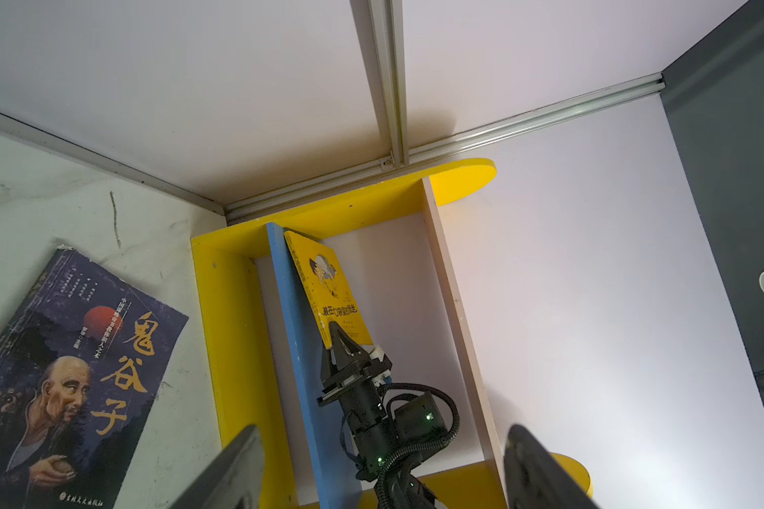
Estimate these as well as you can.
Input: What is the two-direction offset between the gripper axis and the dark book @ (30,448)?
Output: left 28.4 cm; down 16.8 cm
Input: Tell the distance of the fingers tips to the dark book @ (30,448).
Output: ~35.1 cm
